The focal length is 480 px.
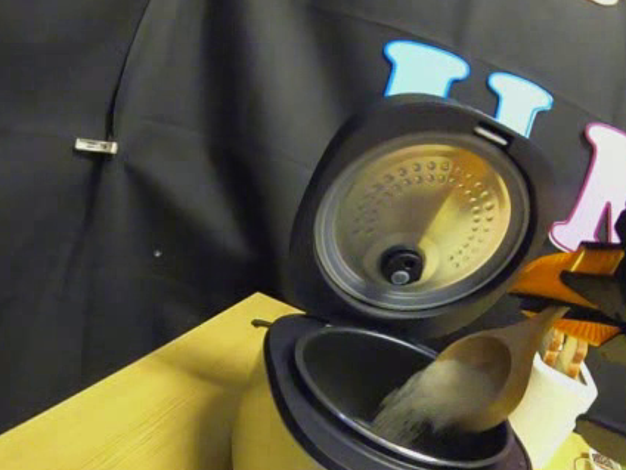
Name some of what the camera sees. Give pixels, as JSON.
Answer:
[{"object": "wooden spoon", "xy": [492, 371]}]

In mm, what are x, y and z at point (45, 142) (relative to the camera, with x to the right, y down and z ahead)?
(-468, -213, 748)

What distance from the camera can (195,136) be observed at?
95.0 centimetres

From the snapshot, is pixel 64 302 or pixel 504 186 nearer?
pixel 504 186

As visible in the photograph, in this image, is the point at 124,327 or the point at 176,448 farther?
the point at 124,327

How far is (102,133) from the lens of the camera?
88.8cm

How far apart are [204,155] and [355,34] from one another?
0.431 m

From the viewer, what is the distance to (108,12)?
778mm

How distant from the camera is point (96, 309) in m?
0.949

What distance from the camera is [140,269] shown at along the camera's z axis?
98.5cm

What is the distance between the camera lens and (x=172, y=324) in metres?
1.019

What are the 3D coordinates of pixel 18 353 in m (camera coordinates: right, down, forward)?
(-0.607, 0.265, 0.810)

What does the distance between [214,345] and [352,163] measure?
1.352 feet

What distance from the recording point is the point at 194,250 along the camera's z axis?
972 mm

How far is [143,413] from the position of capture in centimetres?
44.1

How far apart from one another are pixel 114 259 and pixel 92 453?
668 millimetres

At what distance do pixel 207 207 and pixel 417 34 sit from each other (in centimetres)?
60.2

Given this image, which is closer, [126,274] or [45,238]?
[45,238]
